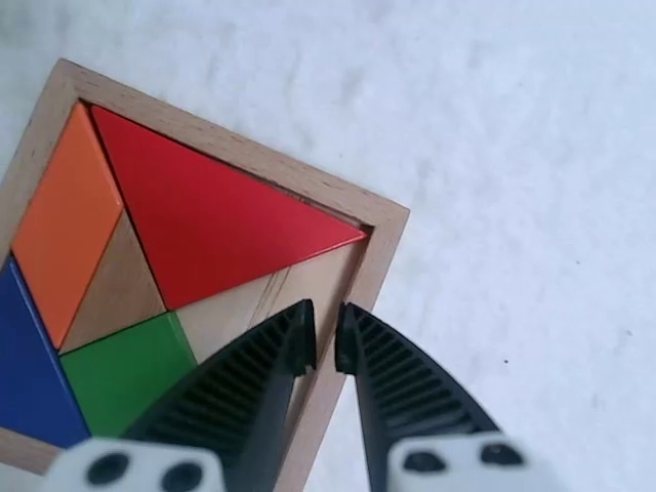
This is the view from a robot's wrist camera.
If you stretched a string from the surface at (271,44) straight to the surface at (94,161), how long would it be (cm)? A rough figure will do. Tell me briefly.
The distance is about 7 cm.
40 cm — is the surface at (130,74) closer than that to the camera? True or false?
true
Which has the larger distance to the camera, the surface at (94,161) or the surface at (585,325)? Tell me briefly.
It would be the surface at (585,325).
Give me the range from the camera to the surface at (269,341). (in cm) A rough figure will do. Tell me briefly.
The surface at (269,341) sits about 11 cm away.
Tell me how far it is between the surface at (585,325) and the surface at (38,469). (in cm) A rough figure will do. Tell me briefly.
They're about 20 cm apart.
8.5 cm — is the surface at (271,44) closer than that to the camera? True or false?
false
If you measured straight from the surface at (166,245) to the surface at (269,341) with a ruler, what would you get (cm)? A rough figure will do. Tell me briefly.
Approximately 6 cm.
